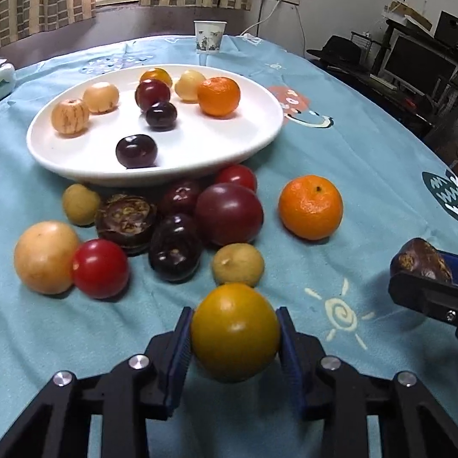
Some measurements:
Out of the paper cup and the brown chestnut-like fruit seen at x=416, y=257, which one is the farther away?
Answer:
In this photo, of the paper cup and the brown chestnut-like fruit seen at x=416, y=257, the more distant one is the paper cup.
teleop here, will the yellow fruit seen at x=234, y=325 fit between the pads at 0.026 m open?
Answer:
No.
